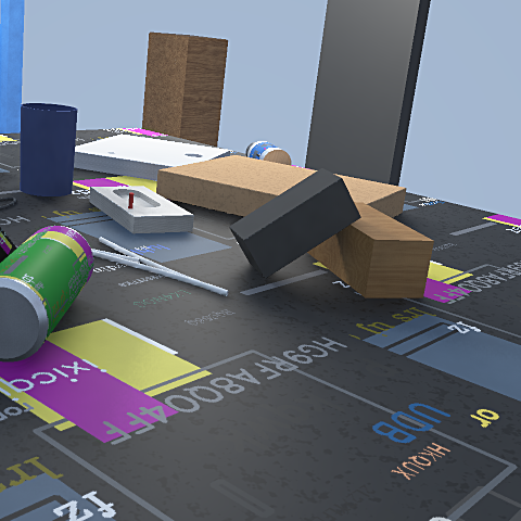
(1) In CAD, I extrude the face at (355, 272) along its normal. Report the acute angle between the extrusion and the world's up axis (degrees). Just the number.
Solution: 90
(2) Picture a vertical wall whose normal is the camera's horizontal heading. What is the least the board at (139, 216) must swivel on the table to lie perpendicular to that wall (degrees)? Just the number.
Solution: 33
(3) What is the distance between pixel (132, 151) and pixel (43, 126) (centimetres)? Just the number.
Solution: 24.7
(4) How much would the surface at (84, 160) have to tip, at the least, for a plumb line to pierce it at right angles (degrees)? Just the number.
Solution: 90
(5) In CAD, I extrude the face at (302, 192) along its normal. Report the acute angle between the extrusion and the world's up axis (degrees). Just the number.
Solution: 35
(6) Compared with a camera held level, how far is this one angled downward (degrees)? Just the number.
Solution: 16
